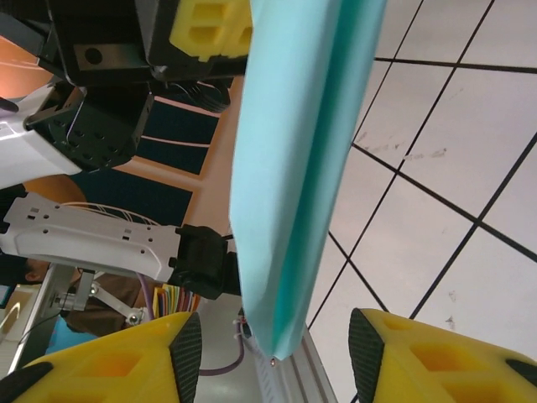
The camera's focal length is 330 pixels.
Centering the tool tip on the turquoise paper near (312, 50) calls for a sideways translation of 6 mm right.
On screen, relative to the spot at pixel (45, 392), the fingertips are higher.
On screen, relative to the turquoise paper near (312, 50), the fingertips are lower.
